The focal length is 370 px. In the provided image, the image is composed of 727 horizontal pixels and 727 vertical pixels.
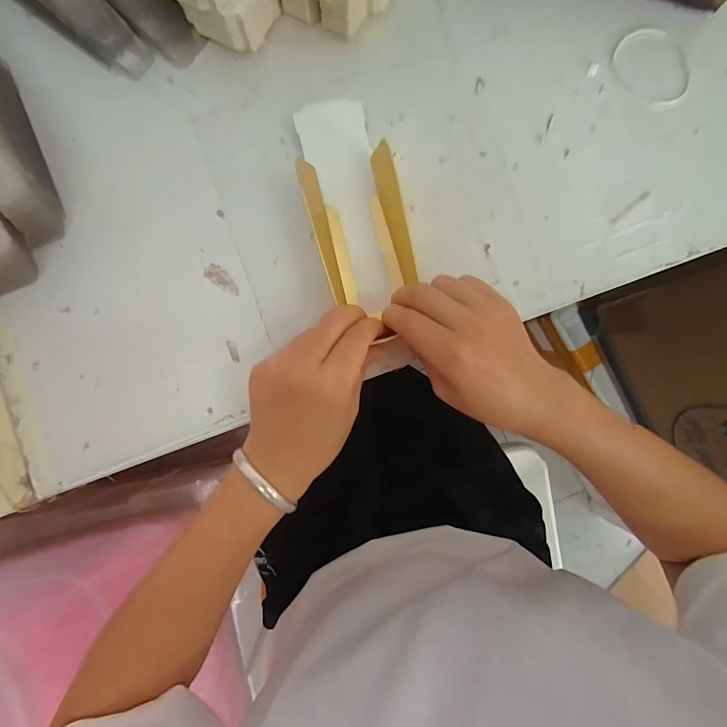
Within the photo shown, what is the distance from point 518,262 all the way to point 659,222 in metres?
0.113

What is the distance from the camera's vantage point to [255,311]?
10.70 inches

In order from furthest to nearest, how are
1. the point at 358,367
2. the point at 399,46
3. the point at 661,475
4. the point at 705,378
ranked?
the point at 705,378, the point at 399,46, the point at 661,475, the point at 358,367

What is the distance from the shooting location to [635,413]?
64.4 cm

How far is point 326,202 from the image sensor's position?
273 millimetres

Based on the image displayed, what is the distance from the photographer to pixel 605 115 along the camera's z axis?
28.7cm

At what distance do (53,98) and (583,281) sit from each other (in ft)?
1.394

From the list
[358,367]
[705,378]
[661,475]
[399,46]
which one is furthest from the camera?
[705,378]

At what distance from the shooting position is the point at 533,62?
28.7 cm

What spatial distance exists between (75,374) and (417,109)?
327 mm

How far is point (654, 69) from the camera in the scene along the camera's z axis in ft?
0.949

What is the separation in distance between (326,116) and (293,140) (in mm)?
30

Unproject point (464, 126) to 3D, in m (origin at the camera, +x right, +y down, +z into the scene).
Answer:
(0.078, -0.183, 0.285)

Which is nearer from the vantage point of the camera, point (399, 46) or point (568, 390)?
point (568, 390)

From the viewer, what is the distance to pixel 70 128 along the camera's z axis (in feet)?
0.911

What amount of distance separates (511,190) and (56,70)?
0.360 metres

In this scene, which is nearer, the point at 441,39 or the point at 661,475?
the point at 661,475

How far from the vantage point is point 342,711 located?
0.200m

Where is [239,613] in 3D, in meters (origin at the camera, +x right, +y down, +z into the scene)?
(-0.220, 0.442, 0.651)

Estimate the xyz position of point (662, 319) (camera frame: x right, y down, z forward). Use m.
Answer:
(0.430, -0.064, 0.530)

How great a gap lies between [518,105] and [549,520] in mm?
562

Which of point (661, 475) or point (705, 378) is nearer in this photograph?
point (661, 475)

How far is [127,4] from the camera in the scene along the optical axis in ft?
0.829
